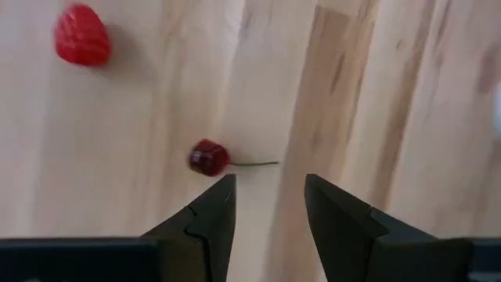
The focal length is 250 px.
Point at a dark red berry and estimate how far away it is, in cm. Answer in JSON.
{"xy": [209, 156], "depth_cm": 13.4}
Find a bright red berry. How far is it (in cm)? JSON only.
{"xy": [82, 39], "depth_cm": 11.3}
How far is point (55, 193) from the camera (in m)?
0.13
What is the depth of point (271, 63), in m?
0.15
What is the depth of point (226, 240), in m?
0.08
